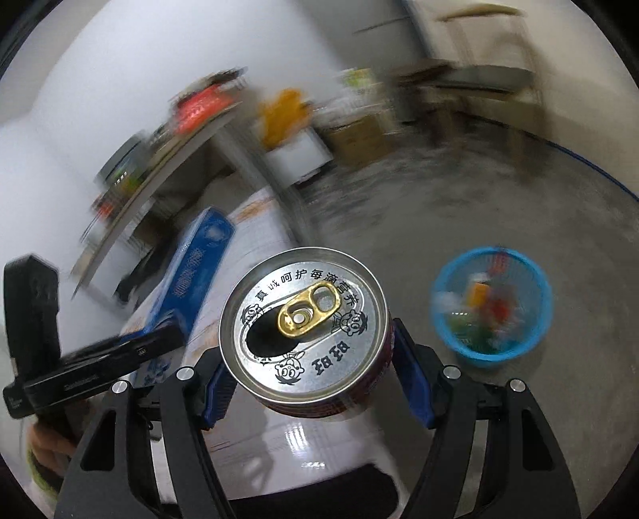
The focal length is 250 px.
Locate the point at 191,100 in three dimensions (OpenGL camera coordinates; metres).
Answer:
(-0.544, 0.713, -0.793)

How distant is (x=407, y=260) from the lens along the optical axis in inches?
32.09

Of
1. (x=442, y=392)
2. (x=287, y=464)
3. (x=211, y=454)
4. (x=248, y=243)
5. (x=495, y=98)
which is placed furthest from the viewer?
(x=495, y=98)

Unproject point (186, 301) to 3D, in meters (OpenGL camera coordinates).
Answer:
(-0.099, -0.029, -0.168)

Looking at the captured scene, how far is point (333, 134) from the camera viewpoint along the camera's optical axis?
4.008ft

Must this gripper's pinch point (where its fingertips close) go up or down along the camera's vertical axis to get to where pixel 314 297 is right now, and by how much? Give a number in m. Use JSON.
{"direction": "up", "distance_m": 0.024}

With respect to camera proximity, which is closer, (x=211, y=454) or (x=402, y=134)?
(x=211, y=454)

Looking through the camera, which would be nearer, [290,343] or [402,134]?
[290,343]

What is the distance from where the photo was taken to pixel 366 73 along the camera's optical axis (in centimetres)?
119.3

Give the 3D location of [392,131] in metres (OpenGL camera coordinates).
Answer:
(0.539, 0.935, -1.491)

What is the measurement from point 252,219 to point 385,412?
58.2cm

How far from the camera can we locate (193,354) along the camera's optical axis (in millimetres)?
322

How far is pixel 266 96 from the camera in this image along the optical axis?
1.595 metres

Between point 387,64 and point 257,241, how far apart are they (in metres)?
1.514

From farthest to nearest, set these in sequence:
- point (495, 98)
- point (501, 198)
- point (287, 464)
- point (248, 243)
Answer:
point (501, 198)
point (495, 98)
point (248, 243)
point (287, 464)

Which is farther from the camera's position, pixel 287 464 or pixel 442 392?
pixel 287 464

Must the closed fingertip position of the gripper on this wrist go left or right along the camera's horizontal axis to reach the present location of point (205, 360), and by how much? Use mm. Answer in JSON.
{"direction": "left", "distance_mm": 44}

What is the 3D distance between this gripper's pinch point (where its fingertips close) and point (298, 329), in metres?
0.048

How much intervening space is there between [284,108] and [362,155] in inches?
26.99

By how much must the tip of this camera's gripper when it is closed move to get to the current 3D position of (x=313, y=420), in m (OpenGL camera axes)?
(-0.004, -0.099, -0.054)

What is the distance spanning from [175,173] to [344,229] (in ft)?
4.468

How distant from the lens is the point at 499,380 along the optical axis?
42.3 cm

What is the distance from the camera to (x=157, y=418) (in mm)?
59

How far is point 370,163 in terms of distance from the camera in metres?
1.358

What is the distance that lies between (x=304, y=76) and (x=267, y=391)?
216.4 centimetres

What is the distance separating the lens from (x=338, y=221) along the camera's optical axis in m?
1.171

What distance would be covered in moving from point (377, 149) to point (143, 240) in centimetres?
173.7
